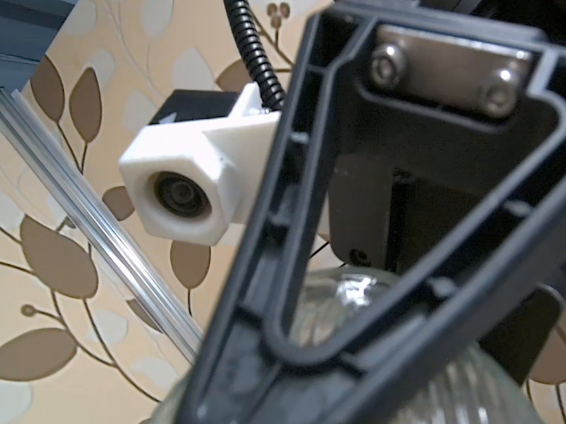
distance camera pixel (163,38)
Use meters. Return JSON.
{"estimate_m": 0.654}
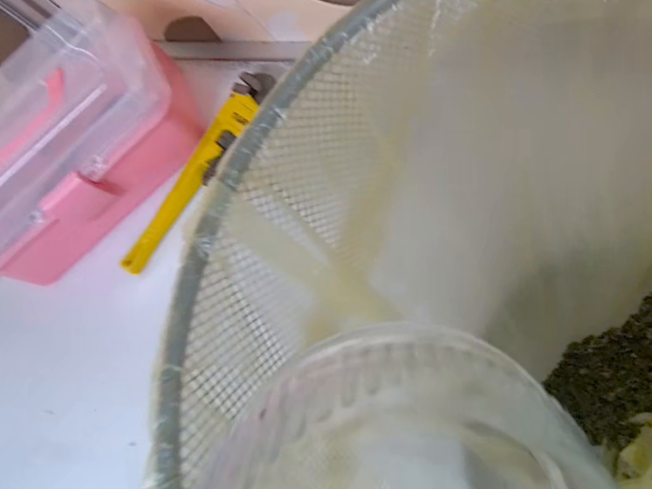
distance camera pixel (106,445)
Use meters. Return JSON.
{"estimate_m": 0.597}
